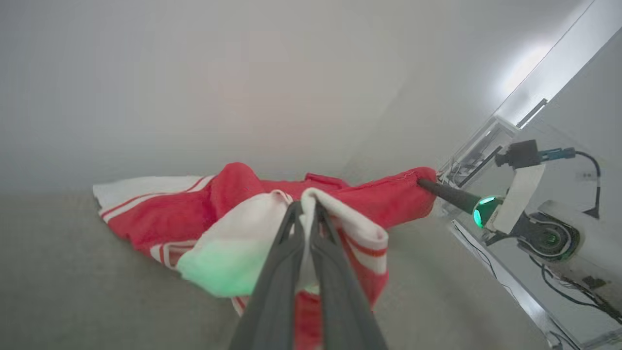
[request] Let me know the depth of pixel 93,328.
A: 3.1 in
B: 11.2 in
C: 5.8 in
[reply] C: 5.8 in
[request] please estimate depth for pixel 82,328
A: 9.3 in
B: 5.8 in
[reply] B: 5.8 in
